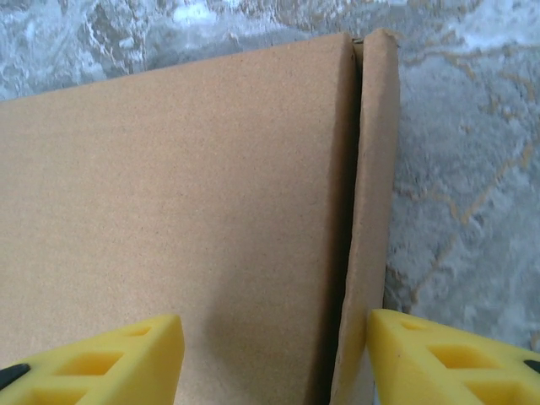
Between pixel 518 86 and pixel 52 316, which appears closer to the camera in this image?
pixel 518 86

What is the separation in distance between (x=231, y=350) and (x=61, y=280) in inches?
3.62

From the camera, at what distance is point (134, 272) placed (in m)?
0.12

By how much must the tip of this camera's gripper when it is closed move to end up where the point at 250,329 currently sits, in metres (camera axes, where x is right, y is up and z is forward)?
(-0.007, -0.002, 0.004)

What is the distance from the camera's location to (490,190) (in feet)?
0.38

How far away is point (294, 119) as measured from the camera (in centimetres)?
10.3

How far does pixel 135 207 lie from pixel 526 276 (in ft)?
0.46

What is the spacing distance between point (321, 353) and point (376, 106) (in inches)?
2.79

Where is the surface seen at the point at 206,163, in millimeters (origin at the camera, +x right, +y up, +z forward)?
(-23, 14, 117)

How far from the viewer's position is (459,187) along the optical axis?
0.12 metres

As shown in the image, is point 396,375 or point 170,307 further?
point 170,307

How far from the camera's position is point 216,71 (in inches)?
4.82

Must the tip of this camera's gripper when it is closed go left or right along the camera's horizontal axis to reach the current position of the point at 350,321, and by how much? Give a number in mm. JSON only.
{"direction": "right", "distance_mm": 20}

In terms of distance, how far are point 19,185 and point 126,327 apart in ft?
0.47

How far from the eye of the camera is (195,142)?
12.1cm

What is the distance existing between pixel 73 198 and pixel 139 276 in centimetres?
5.8

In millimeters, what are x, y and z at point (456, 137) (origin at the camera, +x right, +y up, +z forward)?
(69, 24, 123)

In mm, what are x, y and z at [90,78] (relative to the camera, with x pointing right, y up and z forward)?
(-139, 96, 251)

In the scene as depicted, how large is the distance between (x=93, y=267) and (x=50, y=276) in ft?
0.10

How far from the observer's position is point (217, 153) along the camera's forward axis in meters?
0.12

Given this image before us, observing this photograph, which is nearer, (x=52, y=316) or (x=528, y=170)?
(x=528, y=170)

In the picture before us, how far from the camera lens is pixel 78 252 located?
14.1 centimetres

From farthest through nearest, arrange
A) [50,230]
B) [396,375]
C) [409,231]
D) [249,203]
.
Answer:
[50,230] > [409,231] > [249,203] > [396,375]

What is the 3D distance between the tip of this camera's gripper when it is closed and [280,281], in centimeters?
1.3

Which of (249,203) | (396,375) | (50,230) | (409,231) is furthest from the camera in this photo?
(50,230)

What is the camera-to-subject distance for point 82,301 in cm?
13.4

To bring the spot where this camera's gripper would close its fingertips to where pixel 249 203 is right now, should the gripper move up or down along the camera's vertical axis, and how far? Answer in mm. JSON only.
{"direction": "up", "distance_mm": 35}
